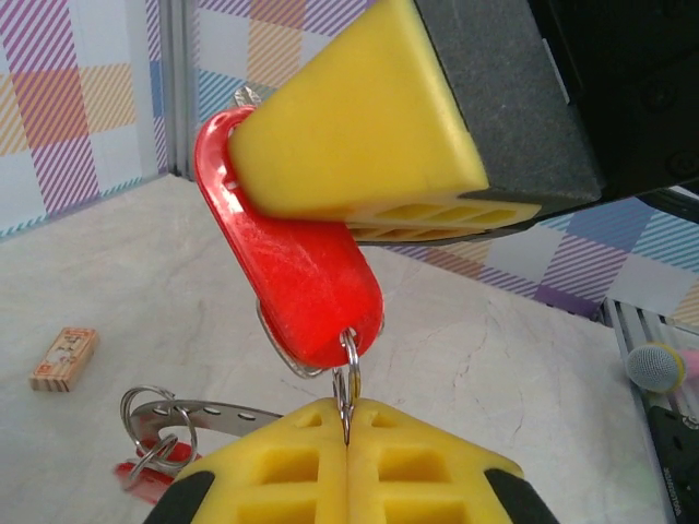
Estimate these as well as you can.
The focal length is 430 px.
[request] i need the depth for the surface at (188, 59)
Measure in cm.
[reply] About 68.6 cm.
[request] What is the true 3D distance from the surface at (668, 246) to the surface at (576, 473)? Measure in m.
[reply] 0.369 m or so.
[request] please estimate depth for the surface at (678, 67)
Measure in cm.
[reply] Around 8.4 cm.
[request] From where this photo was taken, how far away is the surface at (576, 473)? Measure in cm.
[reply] Close to 36.1 cm.
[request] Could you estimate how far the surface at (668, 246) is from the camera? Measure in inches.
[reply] Estimated at 22.2 in.
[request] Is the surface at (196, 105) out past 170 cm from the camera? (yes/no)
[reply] no
